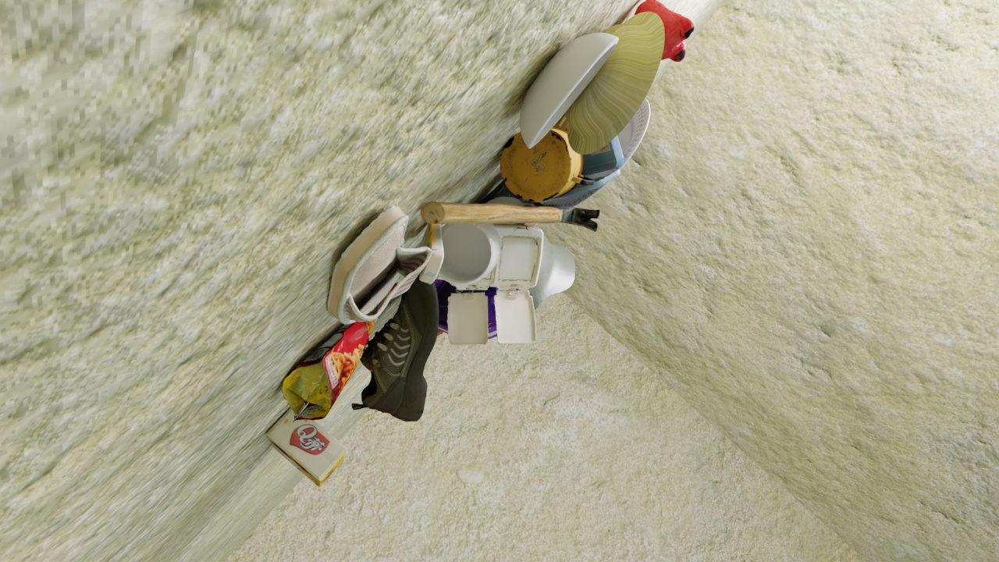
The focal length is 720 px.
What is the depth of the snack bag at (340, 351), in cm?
93.6
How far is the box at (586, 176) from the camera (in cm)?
108.2
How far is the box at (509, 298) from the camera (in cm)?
105.5
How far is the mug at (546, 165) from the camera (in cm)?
96.6
